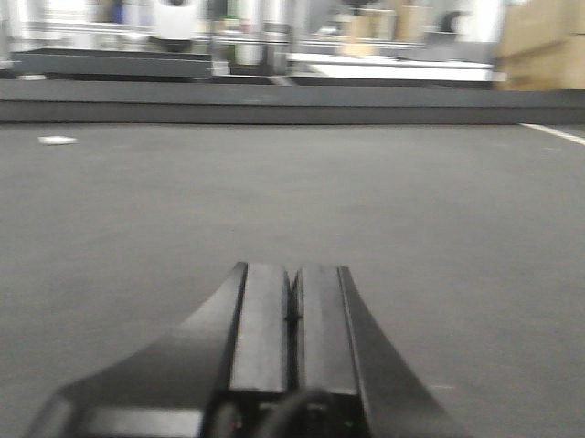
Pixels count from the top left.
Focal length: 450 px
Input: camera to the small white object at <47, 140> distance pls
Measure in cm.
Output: As far as I can tell, the small white object at <47, 140> is 79.5 centimeters from the camera.
